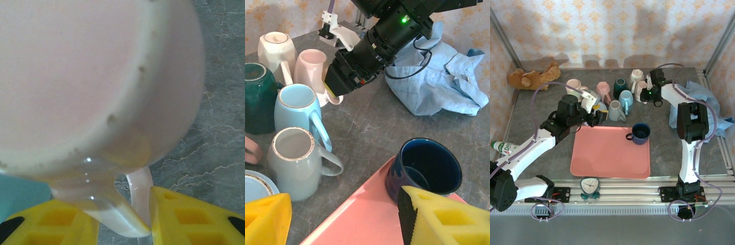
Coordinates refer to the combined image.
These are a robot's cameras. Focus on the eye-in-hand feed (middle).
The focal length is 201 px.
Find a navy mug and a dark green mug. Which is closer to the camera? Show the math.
Navy mug: pixel (425, 171), depth: about 33.9 cm
Dark green mug: pixel (252, 94), depth: about 30.7 cm
Depths: 30.7 < 33.9
Closer: dark green mug
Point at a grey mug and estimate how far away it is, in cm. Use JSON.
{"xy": [293, 161], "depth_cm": 23.6}
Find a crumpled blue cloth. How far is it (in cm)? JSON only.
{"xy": [436, 84], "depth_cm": 46.9}
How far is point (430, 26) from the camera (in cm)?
26.5
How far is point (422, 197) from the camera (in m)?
0.078
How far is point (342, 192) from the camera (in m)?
0.325
